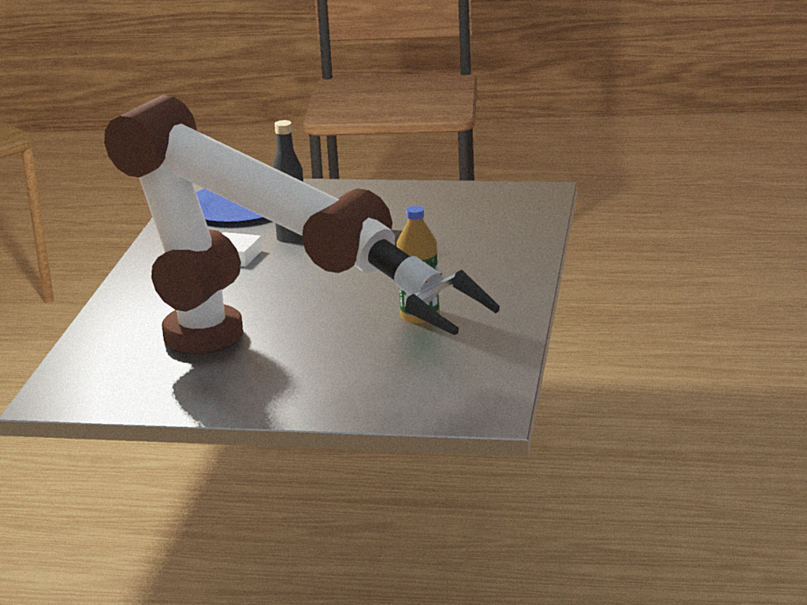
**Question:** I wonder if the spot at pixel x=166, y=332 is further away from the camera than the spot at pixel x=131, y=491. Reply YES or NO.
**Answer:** NO

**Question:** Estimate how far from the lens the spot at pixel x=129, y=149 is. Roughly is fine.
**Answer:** 2.8 m

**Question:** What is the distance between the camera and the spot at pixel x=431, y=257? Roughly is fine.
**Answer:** 2.9 m

